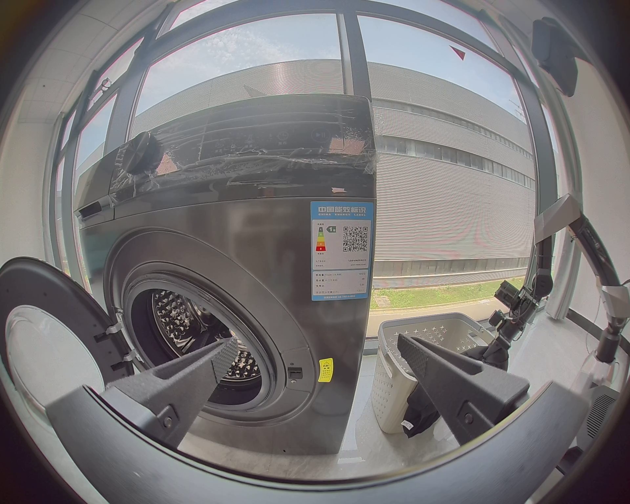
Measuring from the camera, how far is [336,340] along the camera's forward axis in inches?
8.08

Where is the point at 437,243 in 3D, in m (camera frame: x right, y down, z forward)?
(0.756, -0.051, 0.907)

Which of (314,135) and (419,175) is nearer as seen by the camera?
(314,135)

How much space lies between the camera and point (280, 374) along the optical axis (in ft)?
0.728

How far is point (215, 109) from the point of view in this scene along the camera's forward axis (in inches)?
5.53

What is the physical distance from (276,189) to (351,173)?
3.07 inches

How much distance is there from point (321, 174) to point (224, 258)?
139mm

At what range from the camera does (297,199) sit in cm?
16.6

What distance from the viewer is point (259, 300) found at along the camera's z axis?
192 mm

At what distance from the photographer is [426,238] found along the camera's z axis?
2.944 ft

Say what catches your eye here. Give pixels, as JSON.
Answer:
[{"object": "round door", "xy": [47, 328]}]

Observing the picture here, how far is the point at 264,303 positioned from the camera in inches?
7.59

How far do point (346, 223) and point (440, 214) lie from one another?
3.350 feet

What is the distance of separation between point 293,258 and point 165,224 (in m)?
0.167

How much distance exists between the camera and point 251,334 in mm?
206

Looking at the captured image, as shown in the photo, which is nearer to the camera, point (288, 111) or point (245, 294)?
point (288, 111)

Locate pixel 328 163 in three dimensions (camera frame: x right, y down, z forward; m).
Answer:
(0.014, -0.089, 0.159)
